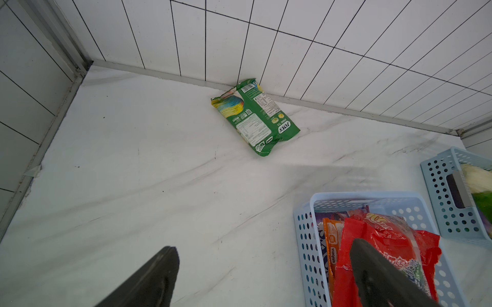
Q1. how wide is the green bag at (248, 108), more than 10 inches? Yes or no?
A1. No.

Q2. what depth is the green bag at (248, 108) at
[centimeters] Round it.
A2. 39

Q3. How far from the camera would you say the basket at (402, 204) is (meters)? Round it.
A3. 0.36

